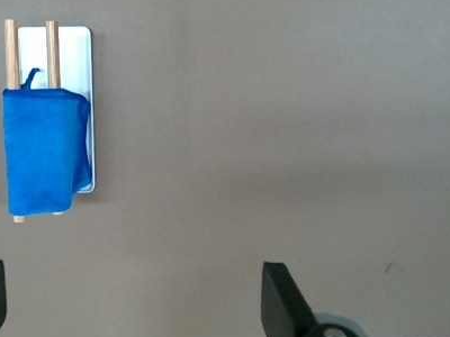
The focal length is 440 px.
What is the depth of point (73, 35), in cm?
62.0
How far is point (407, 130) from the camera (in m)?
0.638
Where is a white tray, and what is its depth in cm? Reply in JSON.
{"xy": [75, 37], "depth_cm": 62.0}
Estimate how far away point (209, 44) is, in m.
0.627
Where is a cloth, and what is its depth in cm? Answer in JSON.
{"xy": [43, 119], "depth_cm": 52.3}
